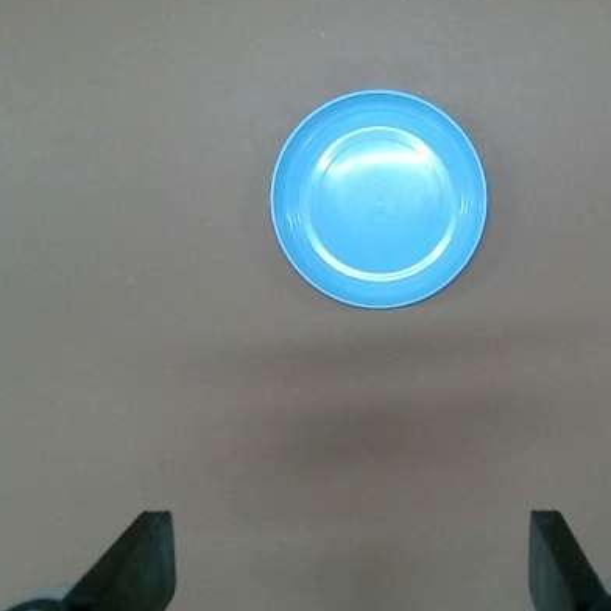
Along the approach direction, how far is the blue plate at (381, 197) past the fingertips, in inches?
16.5in.

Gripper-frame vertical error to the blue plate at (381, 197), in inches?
Up: 4.7in.

